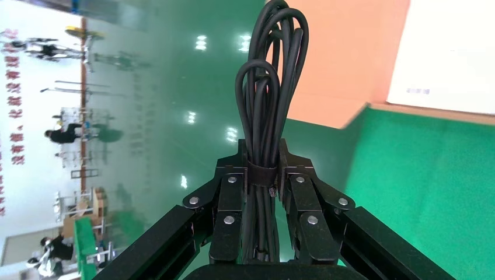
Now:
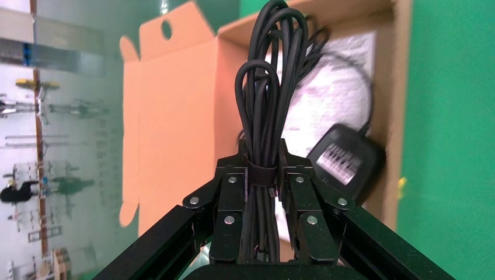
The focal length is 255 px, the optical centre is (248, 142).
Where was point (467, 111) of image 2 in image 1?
out of view
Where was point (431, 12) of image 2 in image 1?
out of view
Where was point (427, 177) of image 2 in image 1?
out of view
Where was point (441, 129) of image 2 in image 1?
out of view
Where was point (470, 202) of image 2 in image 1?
out of view
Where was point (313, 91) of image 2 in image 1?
out of view
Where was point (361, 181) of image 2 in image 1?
out of view
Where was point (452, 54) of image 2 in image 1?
out of view
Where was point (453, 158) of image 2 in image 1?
out of view
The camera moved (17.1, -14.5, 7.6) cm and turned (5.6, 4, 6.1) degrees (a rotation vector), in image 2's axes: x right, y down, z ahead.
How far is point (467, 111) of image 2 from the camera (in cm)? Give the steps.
Match in image 1: out of view, so can't triangulate
Depth by eye ≈ 17.4 cm
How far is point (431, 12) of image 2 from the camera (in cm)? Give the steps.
Match in image 1: out of view, so can't triangulate
Depth by eye ≈ 18.3 cm
